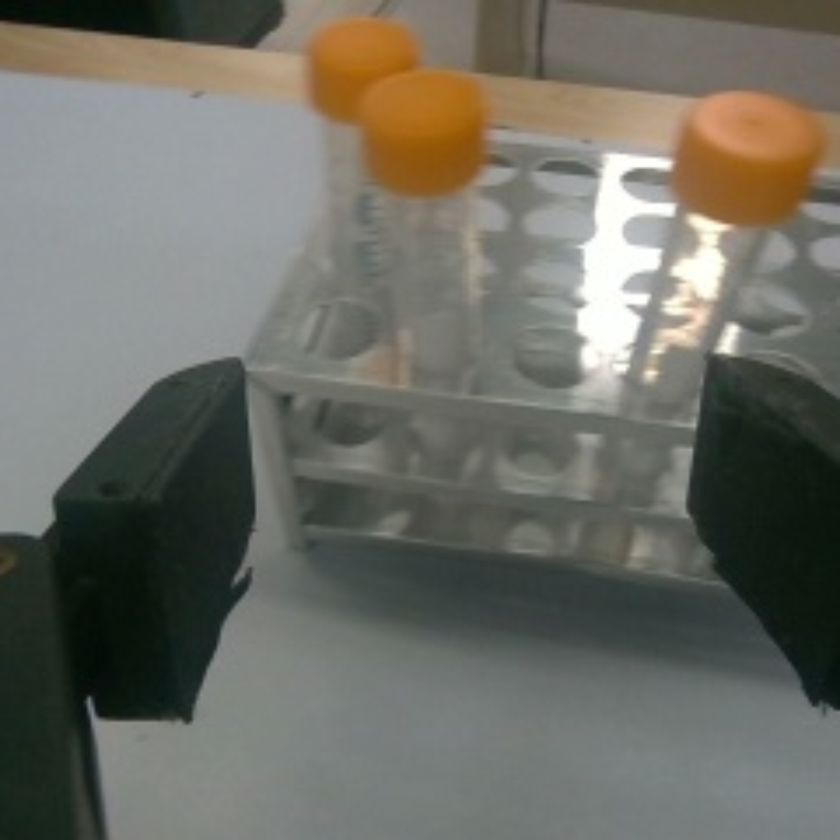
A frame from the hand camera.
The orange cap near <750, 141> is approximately 1.9 centimetres in width.
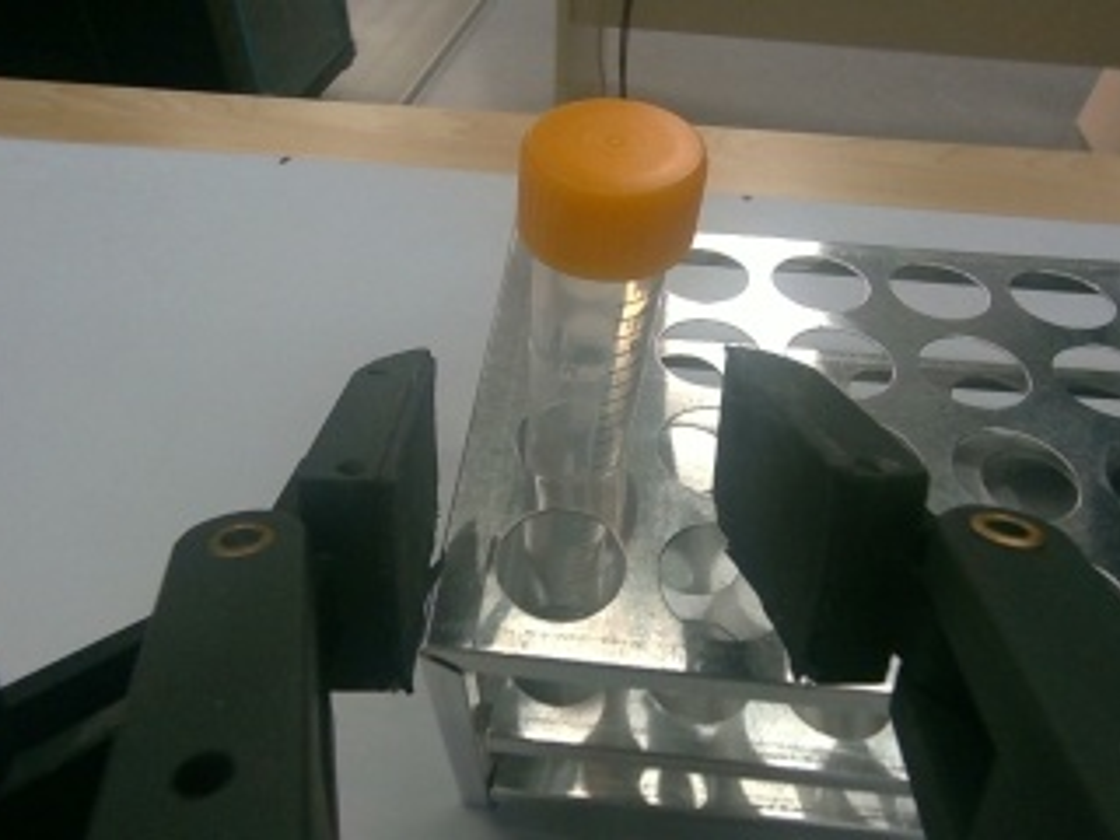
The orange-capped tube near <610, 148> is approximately 2.0 centimetres in width.
